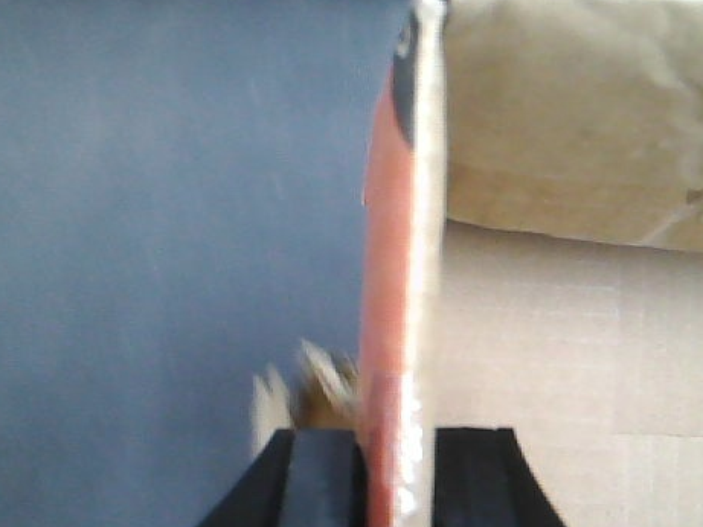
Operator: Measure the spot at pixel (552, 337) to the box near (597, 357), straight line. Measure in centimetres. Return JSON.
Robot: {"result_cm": 1.6}
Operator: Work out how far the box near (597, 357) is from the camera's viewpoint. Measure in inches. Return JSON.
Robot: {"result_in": 9.2}
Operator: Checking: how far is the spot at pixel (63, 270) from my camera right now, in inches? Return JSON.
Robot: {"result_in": 21.7}
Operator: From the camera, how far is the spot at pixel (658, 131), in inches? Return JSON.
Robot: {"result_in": 5.6}
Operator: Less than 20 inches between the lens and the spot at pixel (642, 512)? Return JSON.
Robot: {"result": true}
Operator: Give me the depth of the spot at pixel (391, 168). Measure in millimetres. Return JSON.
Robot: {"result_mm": 105}
